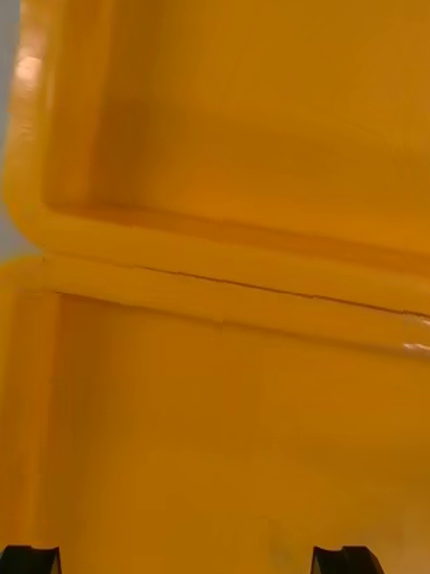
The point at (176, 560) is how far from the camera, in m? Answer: approx. 0.303 metres
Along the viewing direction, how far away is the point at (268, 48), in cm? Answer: approx. 26.3 centimetres
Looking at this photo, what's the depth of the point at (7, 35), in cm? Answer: approx. 26.4 centimetres
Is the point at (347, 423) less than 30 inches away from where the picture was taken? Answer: yes
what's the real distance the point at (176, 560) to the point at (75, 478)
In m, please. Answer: approx. 0.072 metres
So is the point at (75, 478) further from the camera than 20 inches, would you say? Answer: no
